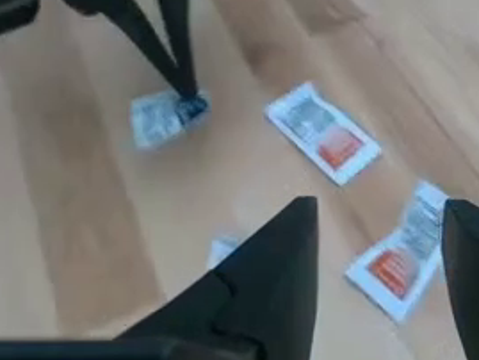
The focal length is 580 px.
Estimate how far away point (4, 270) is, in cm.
27.5
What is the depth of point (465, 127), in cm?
31.3
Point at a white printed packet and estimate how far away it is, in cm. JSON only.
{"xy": [339, 147], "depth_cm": 30.8}
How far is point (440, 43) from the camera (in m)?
0.35
